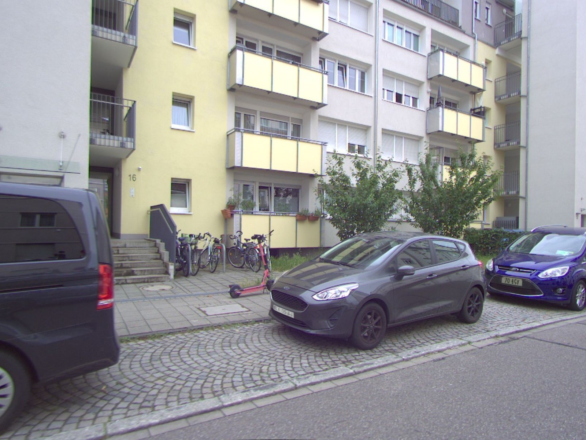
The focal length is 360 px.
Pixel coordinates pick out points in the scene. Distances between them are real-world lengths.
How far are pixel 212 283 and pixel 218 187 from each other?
18.0 feet

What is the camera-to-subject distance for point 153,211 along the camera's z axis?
417 inches

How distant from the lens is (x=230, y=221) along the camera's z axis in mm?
12444

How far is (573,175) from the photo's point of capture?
19.3 metres

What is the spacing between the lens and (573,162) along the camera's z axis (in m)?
19.3

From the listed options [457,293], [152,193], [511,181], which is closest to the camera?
[457,293]

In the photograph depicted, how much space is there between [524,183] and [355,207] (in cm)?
1395

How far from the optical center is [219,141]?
1293cm

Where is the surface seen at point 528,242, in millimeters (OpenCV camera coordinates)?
(6082, 561, 9619)

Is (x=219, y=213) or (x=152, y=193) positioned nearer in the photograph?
(x=152, y=193)

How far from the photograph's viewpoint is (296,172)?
14781mm

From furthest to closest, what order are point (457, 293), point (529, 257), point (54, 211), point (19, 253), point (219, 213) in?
point (219, 213) > point (529, 257) > point (457, 293) > point (54, 211) > point (19, 253)

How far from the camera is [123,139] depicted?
972 centimetres

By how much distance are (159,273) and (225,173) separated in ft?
17.9

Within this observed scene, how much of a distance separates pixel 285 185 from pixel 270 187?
1.97 meters

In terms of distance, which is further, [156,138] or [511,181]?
[511,181]

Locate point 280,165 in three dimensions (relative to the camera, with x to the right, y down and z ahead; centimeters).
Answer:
(-48, -197, 1346)

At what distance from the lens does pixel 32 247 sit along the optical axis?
101 inches

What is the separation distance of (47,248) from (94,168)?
1172cm

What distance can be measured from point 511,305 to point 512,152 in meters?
21.0

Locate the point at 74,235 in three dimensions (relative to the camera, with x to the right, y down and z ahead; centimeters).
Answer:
(-174, 12, 280)

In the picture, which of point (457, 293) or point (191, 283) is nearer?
point (457, 293)

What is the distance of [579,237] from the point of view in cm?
817
